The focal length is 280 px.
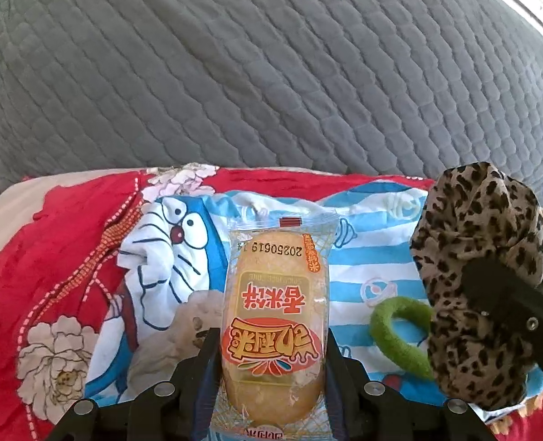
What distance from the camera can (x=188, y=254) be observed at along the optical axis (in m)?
0.24

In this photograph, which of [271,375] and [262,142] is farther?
[262,142]

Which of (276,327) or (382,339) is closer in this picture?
(276,327)

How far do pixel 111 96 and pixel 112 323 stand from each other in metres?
0.42

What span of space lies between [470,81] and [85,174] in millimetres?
776

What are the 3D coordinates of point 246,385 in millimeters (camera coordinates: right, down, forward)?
(-9, 55, 82)

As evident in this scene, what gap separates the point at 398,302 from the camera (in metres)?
0.21

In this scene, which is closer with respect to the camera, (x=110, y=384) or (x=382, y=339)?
(x=110, y=384)

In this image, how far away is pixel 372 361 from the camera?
0.18 m

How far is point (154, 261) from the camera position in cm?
19.8

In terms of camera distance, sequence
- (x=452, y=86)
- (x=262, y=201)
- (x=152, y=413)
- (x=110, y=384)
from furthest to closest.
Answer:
1. (x=452, y=86)
2. (x=262, y=201)
3. (x=110, y=384)
4. (x=152, y=413)

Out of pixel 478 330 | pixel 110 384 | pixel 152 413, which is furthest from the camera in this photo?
pixel 110 384

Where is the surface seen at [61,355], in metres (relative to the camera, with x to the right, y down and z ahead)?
(-0.172, 0.100, 0.159)

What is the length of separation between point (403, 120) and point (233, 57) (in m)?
0.32

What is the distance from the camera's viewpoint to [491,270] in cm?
8.2

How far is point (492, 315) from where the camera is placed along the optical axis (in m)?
0.08

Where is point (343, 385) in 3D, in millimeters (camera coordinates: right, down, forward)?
(22, 50, 73)

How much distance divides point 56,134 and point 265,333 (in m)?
0.56

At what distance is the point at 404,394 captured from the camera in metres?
0.16

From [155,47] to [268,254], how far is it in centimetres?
45.3

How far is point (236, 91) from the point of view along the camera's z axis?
1.414ft

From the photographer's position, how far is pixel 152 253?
20.2 cm

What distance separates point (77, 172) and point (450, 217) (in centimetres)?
54.8
